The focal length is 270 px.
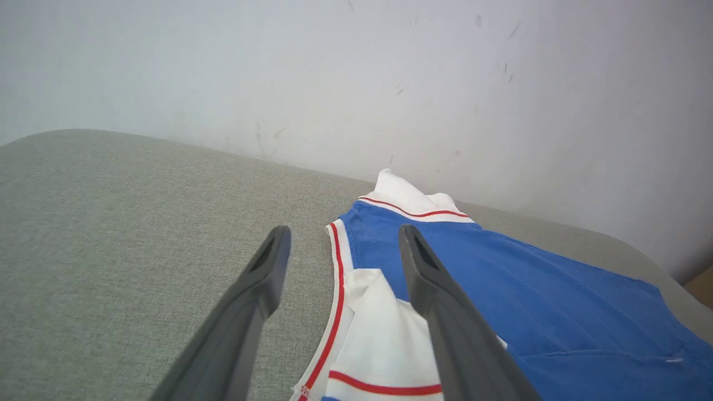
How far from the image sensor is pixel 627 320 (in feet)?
0.991

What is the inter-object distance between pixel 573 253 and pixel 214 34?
2.160ft

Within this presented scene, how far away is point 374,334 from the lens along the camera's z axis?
0.192 metres

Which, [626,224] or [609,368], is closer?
[609,368]

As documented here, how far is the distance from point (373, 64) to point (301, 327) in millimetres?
418

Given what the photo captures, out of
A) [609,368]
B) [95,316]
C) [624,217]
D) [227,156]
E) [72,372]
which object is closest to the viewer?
[72,372]

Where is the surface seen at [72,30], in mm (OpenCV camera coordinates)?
(-467, -270, 425)

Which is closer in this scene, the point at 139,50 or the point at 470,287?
the point at 470,287

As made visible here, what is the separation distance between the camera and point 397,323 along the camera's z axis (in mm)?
199

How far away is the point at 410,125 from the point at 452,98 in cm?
8.7

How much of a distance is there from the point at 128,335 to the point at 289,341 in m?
0.103

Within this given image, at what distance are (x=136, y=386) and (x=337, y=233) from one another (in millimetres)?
184

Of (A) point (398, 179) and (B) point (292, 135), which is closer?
(A) point (398, 179)

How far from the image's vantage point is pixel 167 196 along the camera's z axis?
0.288 m

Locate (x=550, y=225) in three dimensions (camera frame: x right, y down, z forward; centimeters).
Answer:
(34.5, 5.8, 47.8)

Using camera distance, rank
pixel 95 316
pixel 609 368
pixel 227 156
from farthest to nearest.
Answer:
1. pixel 227 156
2. pixel 609 368
3. pixel 95 316

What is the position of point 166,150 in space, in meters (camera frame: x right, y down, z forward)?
(-0.265, -0.061, 0.383)

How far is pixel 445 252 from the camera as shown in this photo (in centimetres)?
31.9

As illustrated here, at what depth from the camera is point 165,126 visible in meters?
0.523

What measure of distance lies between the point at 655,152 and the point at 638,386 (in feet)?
1.923

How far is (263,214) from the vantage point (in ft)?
0.983

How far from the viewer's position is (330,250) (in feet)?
0.908

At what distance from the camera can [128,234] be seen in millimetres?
236
